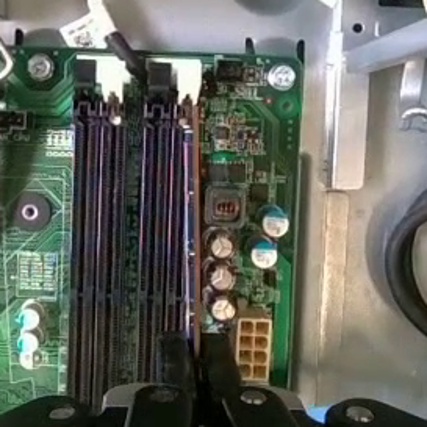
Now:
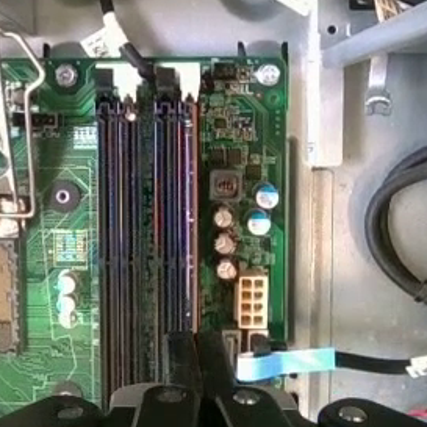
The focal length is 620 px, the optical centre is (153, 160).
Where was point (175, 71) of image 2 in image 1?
[172, 67]
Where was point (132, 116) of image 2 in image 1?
[117, 119]
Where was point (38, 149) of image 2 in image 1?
[3, 154]
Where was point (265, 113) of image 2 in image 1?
[275, 123]
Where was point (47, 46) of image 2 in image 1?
[20, 32]
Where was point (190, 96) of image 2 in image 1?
[188, 98]
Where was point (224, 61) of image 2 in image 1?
[230, 59]
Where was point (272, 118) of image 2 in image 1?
[284, 129]
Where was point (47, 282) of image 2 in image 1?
[7, 314]
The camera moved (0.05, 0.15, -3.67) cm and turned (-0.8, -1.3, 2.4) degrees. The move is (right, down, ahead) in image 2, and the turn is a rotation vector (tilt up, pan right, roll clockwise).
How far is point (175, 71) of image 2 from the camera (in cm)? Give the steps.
Same point in image 1: (172, 67)
Lens distortion: small
Corrected for the turn = (172, 67) rotated by (0.8, 1.3, -2.4) degrees = (182, 57)
Shift in y = 57 - 71 = -14 px
Pixels from centre = 57 - 160 = -103 px
Depth = (focal length × move down - pixels from centre × move ahead) / shift = (620 × 0.15 - (-103) × (-3.67)) / (-14) = (93 - 378.01) / (-14) = -285.01 / (-14) = 20.4 cm
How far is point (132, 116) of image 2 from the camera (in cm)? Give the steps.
Same point in image 1: (117, 119)
Lens distortion: small
Corrected for the turn = (117, 119) rotated by (0.8, 1.3, -2.4) degrees = (129, 112)
Shift in y = 112 - 116 = -4 px, too small to triangulate
Estimated depth ≈ 21.7 cm
